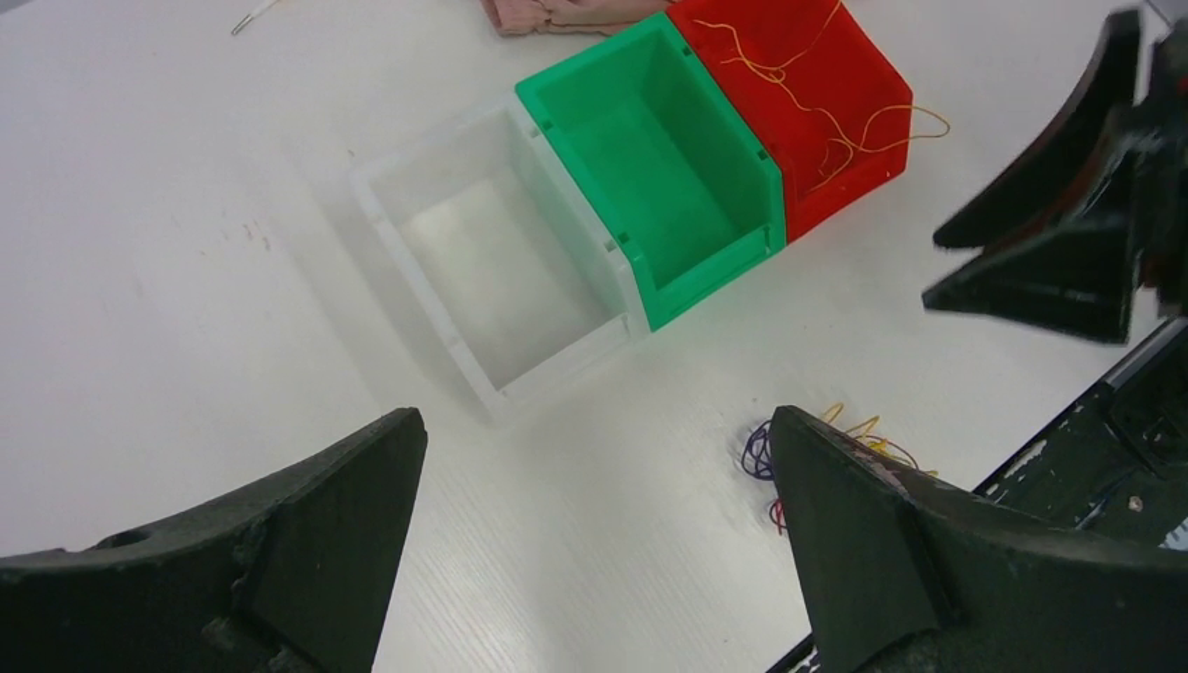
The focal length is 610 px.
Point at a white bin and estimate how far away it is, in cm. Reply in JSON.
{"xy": [513, 265], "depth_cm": 44.4}
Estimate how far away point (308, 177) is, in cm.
44.2
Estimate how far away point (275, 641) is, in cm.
8.1
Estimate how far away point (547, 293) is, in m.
0.443
